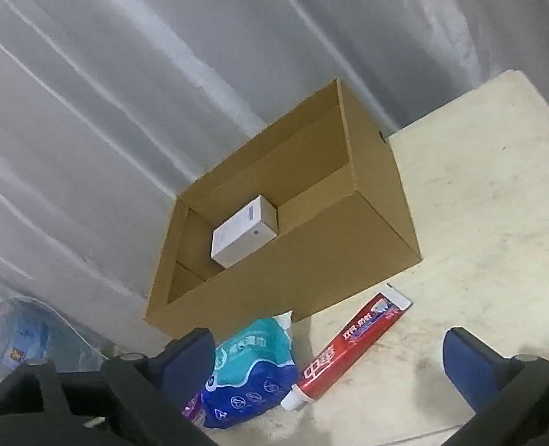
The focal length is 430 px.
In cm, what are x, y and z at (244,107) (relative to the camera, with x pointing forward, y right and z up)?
(67.2, -4.9, 18.3)

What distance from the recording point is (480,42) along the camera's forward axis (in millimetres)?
575

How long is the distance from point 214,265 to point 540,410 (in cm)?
56.9

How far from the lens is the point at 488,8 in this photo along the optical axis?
548 mm

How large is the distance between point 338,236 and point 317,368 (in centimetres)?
12.1

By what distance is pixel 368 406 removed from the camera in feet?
1.091

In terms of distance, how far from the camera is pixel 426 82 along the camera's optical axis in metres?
0.614

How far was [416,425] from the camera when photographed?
11.50 inches

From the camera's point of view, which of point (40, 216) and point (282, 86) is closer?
point (282, 86)

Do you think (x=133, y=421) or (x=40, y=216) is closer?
(x=133, y=421)

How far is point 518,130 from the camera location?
0.374 meters

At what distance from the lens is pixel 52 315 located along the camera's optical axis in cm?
113.0

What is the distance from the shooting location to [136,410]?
0.229 feet

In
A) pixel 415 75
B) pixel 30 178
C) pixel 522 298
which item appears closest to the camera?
pixel 522 298

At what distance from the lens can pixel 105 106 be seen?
28.28 inches

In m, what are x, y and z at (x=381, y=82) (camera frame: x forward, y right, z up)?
(0.625, 0.159, 0.217)

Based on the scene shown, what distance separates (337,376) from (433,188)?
0.209m

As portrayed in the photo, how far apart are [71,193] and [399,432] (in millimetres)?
804

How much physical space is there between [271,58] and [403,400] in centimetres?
51.1

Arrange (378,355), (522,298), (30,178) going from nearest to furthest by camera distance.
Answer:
(522,298) → (378,355) → (30,178)

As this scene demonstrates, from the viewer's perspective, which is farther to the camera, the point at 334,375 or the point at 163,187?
the point at 163,187

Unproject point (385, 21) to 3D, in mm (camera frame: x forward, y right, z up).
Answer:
(570, 155, 297)

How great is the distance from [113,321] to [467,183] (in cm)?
108.6
